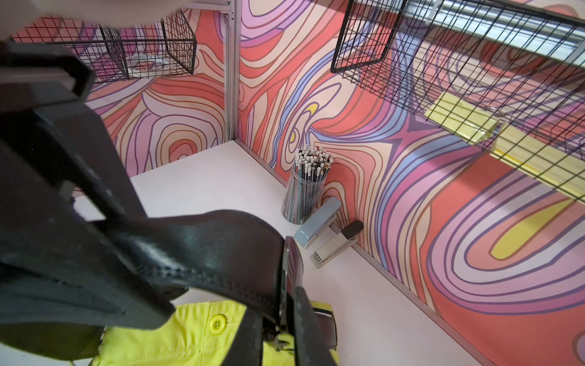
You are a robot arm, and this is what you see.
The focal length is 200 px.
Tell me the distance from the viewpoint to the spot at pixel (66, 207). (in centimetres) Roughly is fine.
6

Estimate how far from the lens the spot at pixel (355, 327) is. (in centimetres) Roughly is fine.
41

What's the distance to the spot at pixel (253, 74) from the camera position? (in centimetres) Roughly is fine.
62

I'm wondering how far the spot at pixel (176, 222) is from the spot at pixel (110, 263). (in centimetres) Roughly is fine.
2

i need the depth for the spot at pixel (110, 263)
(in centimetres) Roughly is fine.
7

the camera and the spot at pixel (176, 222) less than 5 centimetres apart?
No.

